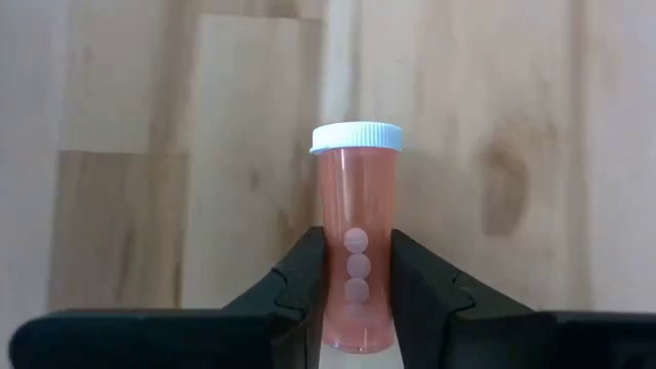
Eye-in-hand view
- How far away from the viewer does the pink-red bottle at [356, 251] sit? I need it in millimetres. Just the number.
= 90
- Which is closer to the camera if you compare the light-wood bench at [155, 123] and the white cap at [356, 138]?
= white cap
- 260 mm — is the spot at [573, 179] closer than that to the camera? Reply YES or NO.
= YES
